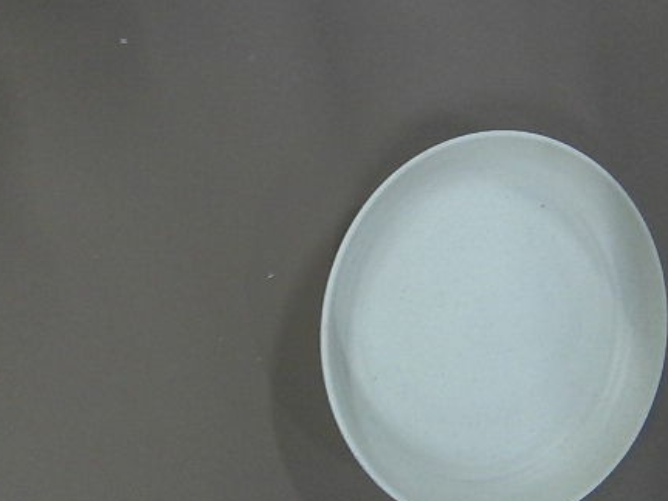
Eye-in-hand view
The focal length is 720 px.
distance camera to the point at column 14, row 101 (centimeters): 31.0
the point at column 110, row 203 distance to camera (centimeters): 32.4
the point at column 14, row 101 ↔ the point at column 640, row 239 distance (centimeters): 32.7
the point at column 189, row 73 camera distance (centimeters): 33.6
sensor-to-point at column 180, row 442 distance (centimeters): 33.5
